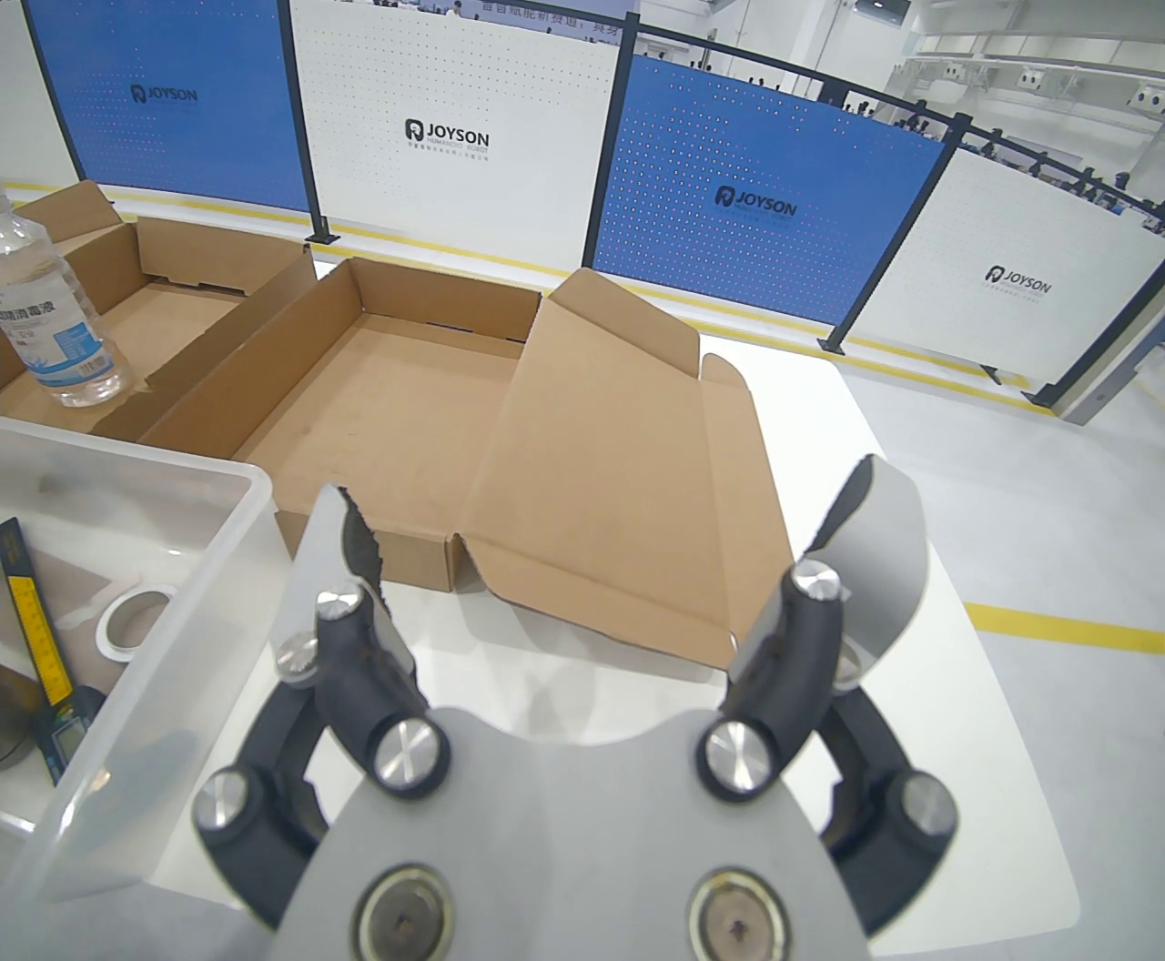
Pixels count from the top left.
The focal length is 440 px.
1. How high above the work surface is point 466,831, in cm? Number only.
21.9
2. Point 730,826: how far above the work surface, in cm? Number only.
22.5
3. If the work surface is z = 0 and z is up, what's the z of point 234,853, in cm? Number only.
20.4
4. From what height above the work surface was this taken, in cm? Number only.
28.9
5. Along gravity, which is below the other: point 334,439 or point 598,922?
point 334,439
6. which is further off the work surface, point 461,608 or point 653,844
point 653,844
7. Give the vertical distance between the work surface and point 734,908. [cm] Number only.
22.6
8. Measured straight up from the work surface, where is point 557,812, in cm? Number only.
22.1
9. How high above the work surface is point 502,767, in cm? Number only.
21.9
